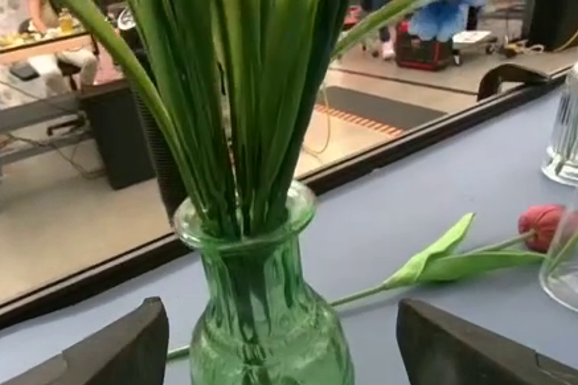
Report the green vase's offset above or below the gripper's aim line in the gripper's frame.
1) 38 mm up
2) 38 mm down
Answer: 2
For alignment with the red tulip at <540, 218>, what lateral step should the arm take?
1) 197 mm to the right
2) 197 mm to the left
Answer: 1
How far does the hand need to go straight ahead to be even with the red tulip at <540, 218>?
1) 46 mm
2) 192 mm
3) 94 mm
4) 392 mm
Answer: 2
